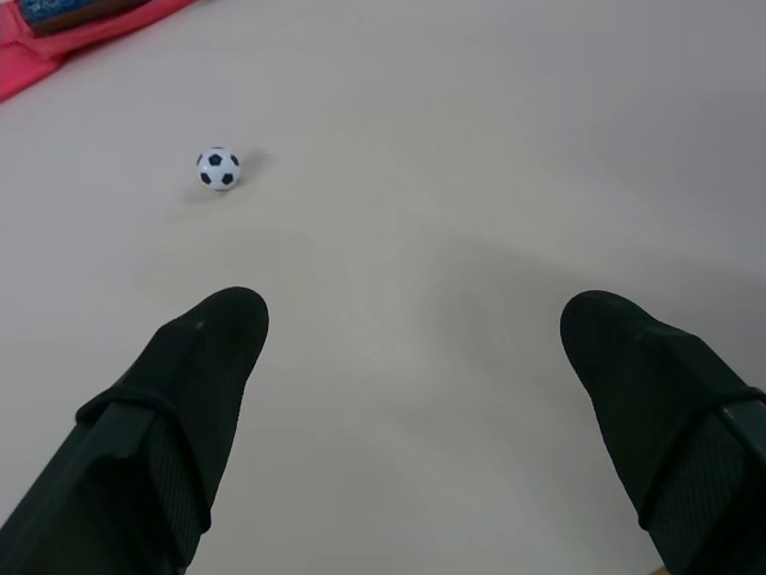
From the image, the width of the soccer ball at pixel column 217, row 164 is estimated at 2.3 centimetres.
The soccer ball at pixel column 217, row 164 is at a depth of 26.7 centimetres.
